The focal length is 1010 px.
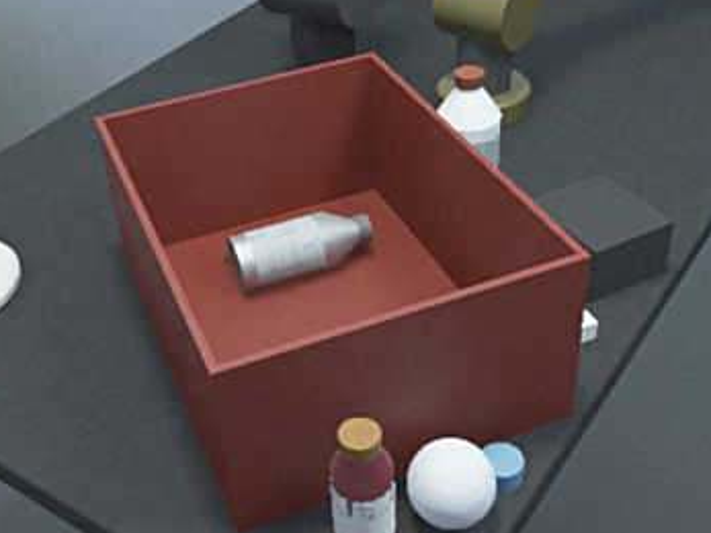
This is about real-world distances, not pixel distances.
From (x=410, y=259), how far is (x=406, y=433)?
288 mm

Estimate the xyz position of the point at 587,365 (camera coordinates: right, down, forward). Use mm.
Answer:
(207, 89, 919)

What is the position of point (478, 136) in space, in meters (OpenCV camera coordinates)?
(0.126, -0.134, 1.042)

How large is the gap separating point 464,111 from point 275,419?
44.1 cm

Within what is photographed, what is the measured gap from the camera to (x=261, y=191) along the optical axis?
109.5cm

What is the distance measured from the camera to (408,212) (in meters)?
1.077

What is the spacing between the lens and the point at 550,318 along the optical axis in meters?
0.789

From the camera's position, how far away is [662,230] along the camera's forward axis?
0.981 m

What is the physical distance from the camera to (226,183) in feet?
3.515

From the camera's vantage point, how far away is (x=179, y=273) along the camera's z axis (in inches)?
41.15

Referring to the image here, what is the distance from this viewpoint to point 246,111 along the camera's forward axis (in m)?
1.033

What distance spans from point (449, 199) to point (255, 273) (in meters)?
0.202

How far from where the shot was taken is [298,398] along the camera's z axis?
72.7 centimetres

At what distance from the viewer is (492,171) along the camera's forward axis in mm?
867

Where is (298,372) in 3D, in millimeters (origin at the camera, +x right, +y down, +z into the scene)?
(-41, 74, 712)
